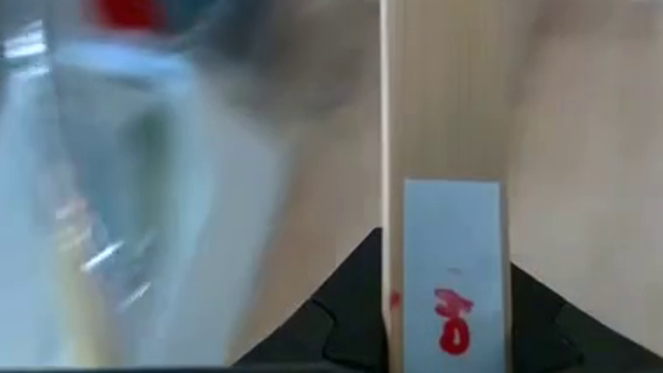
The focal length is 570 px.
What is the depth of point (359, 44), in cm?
29.9
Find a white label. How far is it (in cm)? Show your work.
Location: (455, 335)
Edge pixels: (405, 322), (504, 321)
Apparent span = √((504 − 405)² + (322 − 321)²) = 99 px
Physical span ≈ 1.2 cm
Depth = focal length × physical span ÷ apparent span = 570 × 1.2 ÷ 99 = 6.9 cm
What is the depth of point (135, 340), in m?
0.265
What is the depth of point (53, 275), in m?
0.301
